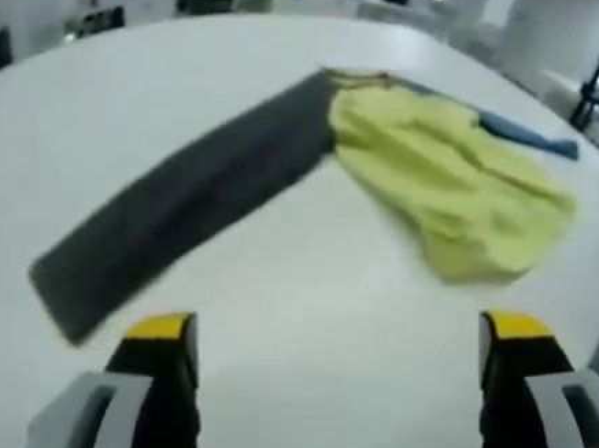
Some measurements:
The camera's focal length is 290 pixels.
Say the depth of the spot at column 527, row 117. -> About 19.6 in.
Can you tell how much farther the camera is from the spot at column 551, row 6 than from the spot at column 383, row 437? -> About 80.1 in.
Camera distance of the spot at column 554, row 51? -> About 98.7 in.
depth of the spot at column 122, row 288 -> About 6.7 in.
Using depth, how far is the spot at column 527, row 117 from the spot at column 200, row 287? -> About 28.8 in.
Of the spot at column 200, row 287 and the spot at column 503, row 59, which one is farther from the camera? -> The spot at column 503, row 59.
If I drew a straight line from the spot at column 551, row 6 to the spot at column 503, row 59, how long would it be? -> About 54.5 in.
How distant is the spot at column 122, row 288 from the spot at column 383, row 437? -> About 7.3 in.
